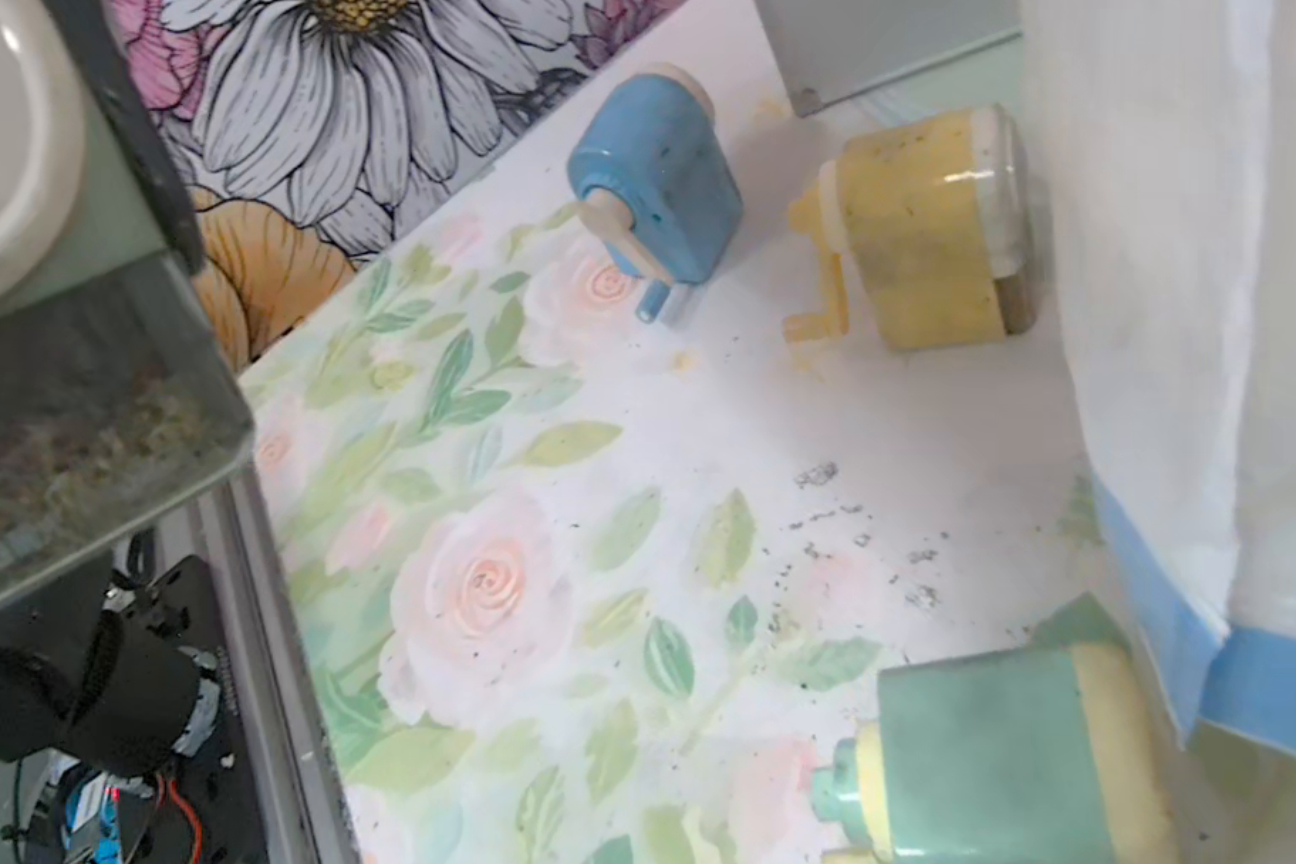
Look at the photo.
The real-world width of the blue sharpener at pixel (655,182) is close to 7.5 cm.
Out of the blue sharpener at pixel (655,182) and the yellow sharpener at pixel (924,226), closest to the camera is the yellow sharpener.
